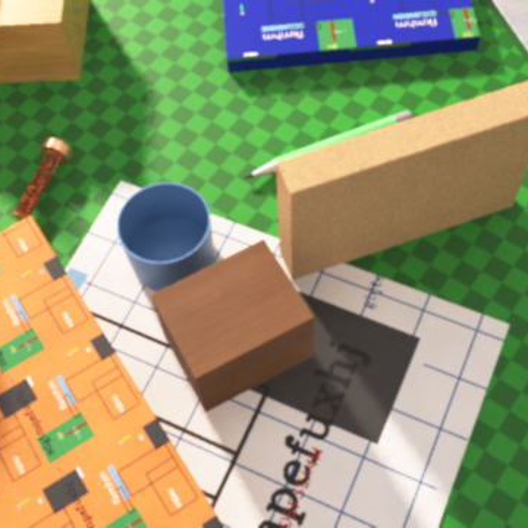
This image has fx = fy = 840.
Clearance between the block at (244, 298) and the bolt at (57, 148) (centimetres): 13.8
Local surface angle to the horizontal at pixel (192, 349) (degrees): 1
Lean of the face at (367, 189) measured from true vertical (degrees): 0
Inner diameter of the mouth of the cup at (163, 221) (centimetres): 6.1
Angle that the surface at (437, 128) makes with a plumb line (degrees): 90
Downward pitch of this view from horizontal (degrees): 61
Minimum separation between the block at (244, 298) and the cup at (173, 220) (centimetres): 2.1
